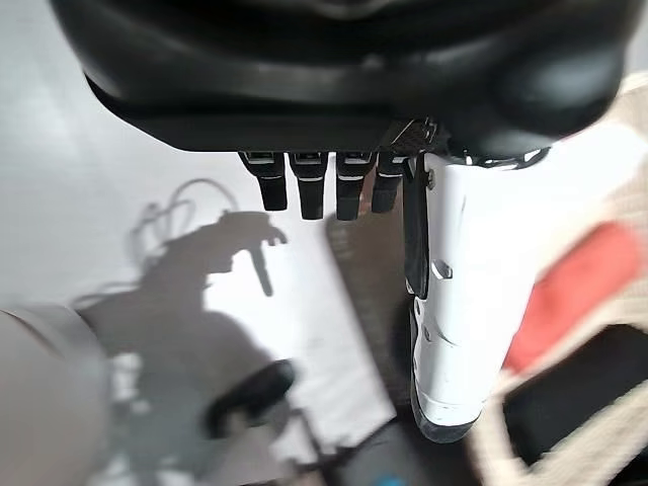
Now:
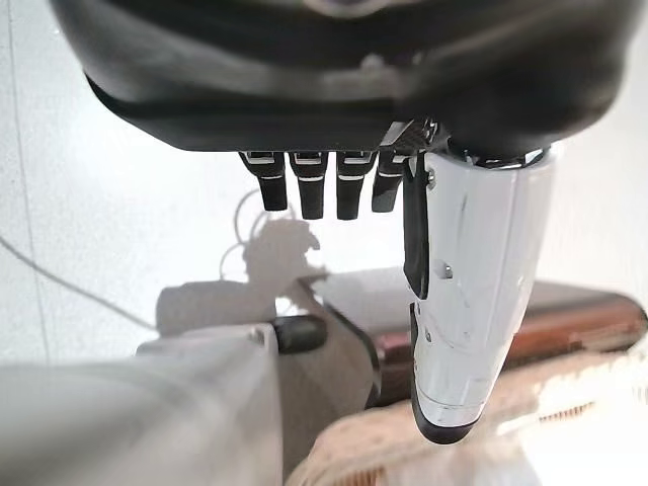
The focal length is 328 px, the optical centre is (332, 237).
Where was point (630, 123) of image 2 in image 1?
out of view
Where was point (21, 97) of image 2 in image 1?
out of view
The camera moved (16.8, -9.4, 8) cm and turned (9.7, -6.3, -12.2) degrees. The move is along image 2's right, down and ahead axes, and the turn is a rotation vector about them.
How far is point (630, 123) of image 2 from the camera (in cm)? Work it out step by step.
In image 1: out of view, so can't triangulate
Depth by eye ≈ 50.3 cm
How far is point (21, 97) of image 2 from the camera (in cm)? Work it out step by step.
In image 1: out of view, so can't triangulate
Depth by eye ≈ 35.4 cm
